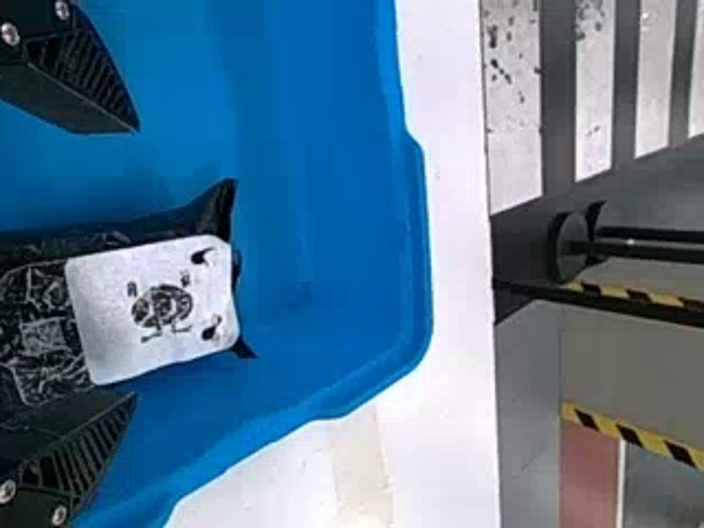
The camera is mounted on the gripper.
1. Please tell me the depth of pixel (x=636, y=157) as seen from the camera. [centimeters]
282.9 cm.
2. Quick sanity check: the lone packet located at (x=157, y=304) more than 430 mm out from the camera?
No.
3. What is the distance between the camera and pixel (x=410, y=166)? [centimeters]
24.5 cm.
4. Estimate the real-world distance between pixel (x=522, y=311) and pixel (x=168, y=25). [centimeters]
208.6 cm.
